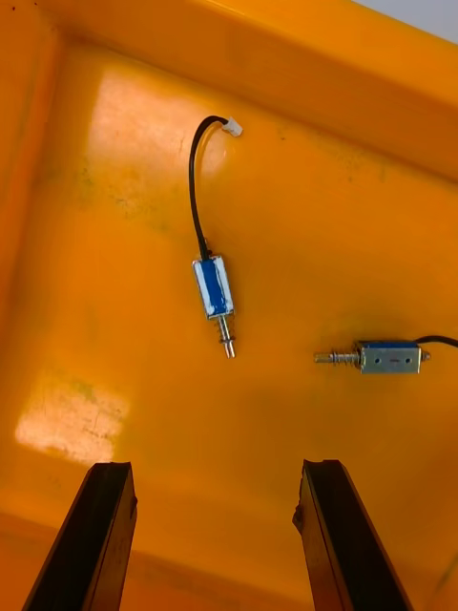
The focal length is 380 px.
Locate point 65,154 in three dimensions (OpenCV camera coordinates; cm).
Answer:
(-7.6, -7.0, 18.2)

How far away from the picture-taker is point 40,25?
16.1 cm

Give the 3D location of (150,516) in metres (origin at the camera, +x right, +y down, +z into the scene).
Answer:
(-0.043, 0.135, 0.229)

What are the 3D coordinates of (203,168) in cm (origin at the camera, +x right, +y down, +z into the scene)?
(-0.8, -6.2, 18.3)

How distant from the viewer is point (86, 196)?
18.7 centimetres

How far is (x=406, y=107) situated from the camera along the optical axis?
13.6 cm

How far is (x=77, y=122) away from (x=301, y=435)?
20.3 cm

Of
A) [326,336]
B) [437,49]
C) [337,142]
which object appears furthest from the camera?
[326,336]

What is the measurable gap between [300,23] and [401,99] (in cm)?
4.5

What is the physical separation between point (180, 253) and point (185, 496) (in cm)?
14.7

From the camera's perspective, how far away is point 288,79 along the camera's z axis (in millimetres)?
145

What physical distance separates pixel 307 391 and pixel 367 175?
0.385ft

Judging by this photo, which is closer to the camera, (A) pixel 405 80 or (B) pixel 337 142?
(A) pixel 405 80

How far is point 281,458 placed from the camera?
0.715 ft

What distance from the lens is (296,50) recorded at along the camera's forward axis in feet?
0.408

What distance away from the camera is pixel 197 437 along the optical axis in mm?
216

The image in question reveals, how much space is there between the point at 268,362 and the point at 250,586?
0.156 metres

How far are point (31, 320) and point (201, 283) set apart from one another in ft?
0.319

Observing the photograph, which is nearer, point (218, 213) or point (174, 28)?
point (174, 28)

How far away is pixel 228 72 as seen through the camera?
156 millimetres

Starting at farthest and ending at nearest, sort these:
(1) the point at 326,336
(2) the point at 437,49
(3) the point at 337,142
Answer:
1. (1) the point at 326,336
2. (3) the point at 337,142
3. (2) the point at 437,49

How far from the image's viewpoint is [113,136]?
180 mm

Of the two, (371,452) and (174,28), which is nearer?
(174,28)
